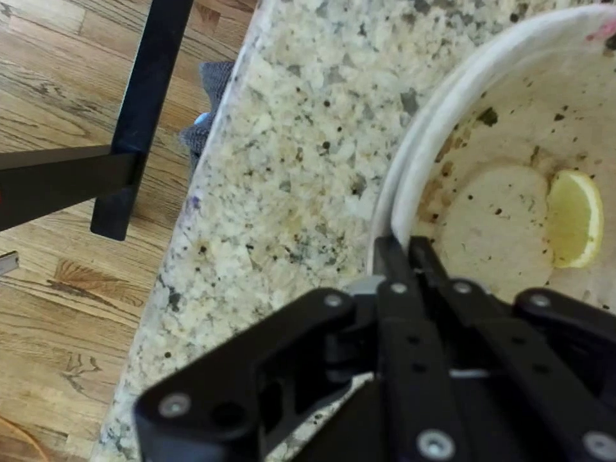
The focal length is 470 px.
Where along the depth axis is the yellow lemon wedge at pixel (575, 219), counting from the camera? 22.7 cm.
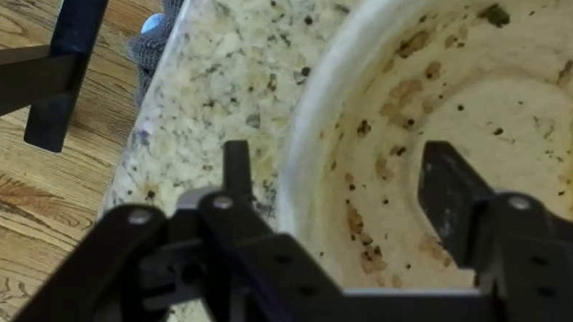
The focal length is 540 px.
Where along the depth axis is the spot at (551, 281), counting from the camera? 9.5 cm.
